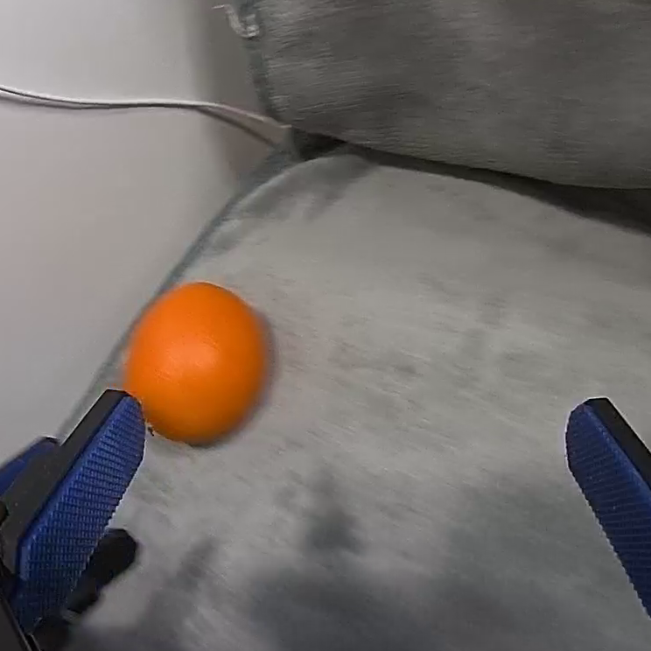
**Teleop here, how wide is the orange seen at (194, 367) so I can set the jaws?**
It measures about 6.3 centimeters.

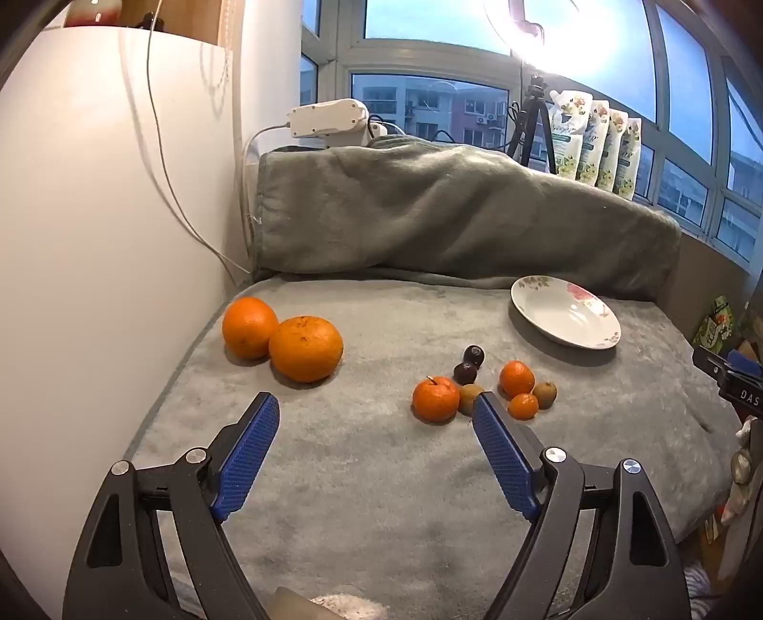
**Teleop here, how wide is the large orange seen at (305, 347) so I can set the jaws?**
It measures about 6.7 centimeters.

